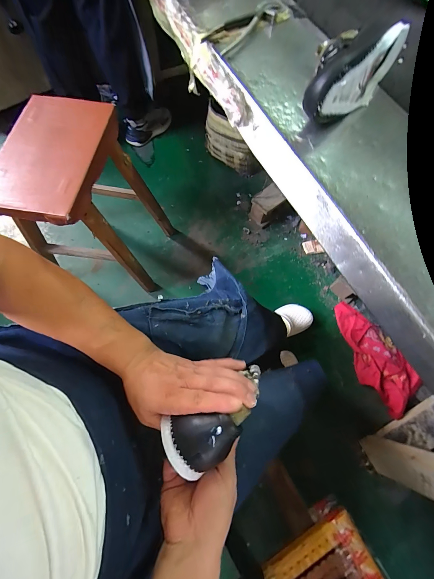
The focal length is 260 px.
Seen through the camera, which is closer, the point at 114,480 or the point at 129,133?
the point at 114,480

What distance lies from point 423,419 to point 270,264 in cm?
74.1

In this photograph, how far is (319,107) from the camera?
14.93 inches

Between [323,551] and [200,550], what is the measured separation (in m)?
0.308

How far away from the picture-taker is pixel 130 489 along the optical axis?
292 mm

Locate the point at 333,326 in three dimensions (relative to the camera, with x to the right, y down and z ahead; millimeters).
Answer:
(466, 147, 1040)

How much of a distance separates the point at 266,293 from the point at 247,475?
0.753 metres

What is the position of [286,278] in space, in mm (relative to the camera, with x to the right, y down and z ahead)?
(295, -45, 1110)

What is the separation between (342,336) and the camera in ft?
3.342

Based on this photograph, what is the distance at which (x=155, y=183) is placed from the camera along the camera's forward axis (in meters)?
1.279

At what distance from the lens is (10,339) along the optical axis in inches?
13.66

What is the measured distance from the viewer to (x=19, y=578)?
0.177 m

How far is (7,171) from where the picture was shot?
24.28 inches

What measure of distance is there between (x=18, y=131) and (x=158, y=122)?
81.5 centimetres

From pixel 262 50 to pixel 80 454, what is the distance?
70.6 cm

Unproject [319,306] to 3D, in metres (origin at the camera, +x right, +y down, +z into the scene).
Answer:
(0.420, 0.071, 1.071)

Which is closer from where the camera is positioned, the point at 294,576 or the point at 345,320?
the point at 294,576

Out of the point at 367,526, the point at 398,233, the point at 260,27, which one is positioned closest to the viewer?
the point at 398,233

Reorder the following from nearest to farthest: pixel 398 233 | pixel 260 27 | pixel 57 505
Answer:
pixel 57 505
pixel 398 233
pixel 260 27

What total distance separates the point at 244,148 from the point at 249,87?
739 mm

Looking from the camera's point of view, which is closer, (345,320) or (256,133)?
(256,133)

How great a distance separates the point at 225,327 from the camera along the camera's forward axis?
0.467 meters

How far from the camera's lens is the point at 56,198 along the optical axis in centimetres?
59.6
